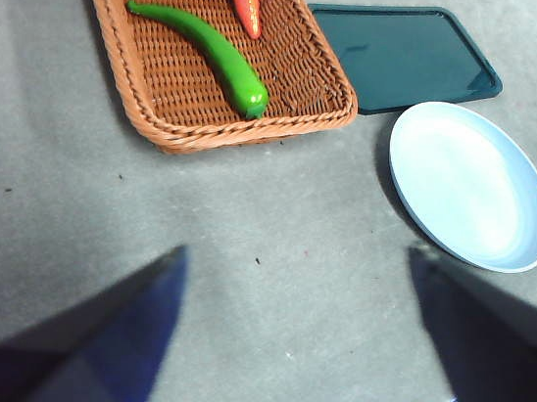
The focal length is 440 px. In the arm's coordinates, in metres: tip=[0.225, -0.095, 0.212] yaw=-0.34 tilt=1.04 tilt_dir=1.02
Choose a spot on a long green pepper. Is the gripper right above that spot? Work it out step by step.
Long green pepper: pixel (209, 48)
Going straight down, the gripper lands at: (193, 388)
Error right in the picture ≈ -0.031 m, ignoring height (the point only appears right of the landing spot because of the viewpoint)
Error up in the picture ≈ 0.266 m
Picture right, in the arm's axes = (cos(yaw), sin(yaw)) = (cos(-0.34), sin(-0.34)) = (0.943, -0.333)
Picture up, in the arm's axes = (-sin(yaw), cos(yaw)) = (0.333, 0.943)
Move = error right · picture right + error up · picture up = -0.031 · (0.943, -0.333) + 0.266 · (0.333, 0.943) = (0.059, 0.261) m
Target = tip + move = (0.225, -0.095) + (0.059, 0.261) = (0.284, 0.166) m
Distance to move = √(0.059² + 0.261²) = 0.268 m
Lined up (within 0.02 m)? 0.268 ≥ 0.02, so no
